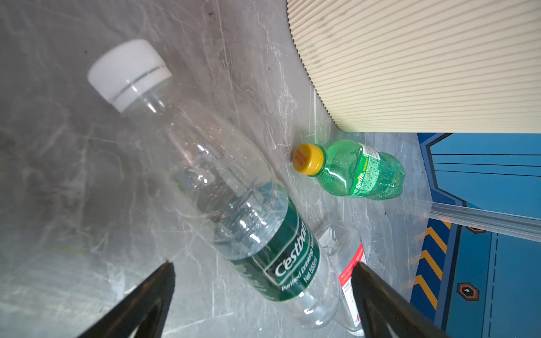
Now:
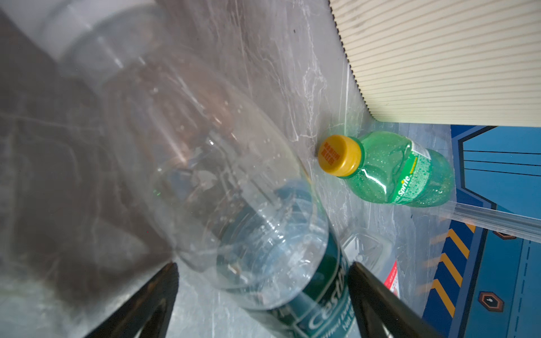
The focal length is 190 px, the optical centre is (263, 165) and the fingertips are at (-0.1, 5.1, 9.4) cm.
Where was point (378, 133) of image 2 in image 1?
[339, 141]
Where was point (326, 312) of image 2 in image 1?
[287, 264]
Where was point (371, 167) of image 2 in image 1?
[332, 166]
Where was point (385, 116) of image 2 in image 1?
[348, 127]
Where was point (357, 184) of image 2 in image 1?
[324, 180]
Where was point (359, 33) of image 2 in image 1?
[318, 67]
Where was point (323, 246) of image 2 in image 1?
[282, 217]
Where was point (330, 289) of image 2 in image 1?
[289, 247]
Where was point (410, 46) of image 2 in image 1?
[356, 76]
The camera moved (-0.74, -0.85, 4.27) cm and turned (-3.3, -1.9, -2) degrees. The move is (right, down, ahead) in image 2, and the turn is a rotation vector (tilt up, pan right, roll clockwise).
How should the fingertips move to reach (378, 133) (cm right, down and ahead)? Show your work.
In image 1: (339, 141)
Lens distortion: small
Corrected for the turn = (339, 141) rotated by (3.3, 1.9, 2) degrees = (348, 132)
Shift in x = 348 - 378 = -30 px
Pixels from centre = 348 - 263 = 85 px
Depth = (focal length · move right - pixels from centre · move ahead) / shift = (190 · (-0.74) - 85 · 4.27) / (-30) = (-140.6 - 362.95) / (-30) = -503.55 / (-30) = 16.8 cm
Right of the camera = (x - centre x) · depth / focal length = (378 - 263) · 16.8 / 190 = 10.2 cm
Down from the camera = (y - centre y) · depth / focal length = (133 - 165) · 16.8 / 190 = -2.8 cm
Offset = (right, down, depth) - fingertips = (10.2, -2.8, 16.8) - (-0.1, 5.1, 9.4) = (10.3, -7.9, 7.4) cm
Between the fingers? no
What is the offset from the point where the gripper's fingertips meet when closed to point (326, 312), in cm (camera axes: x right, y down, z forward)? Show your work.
In image 1: (287, 264)
Lens distortion: small
Corrected for the turn = (287, 264) rotated by (3.3, 1.9, 2) degrees = (289, 252)
Shift in y = 252 - 312 = -60 px
Pixels from centre = 252 - 165 = 87 px
Depth = (focal length · move down - pixels from centre · move ahead) / shift = (190 · (-0.85) - 87 · 4.27) / (-60) = (-161.5 - 371.49) / (-60) = -532.99 / (-60) = 8.9 cm
Right of the camera ≈ 2.9 cm
Down from the camera ≈ 6.4 cm
Offset = (right, down, depth) - fingertips = (2.9, 6.4, 8.9) - (-0.1, 5.1, 9.4) = (3.0, 1.3, -0.5) cm
Between the fingers? maybe
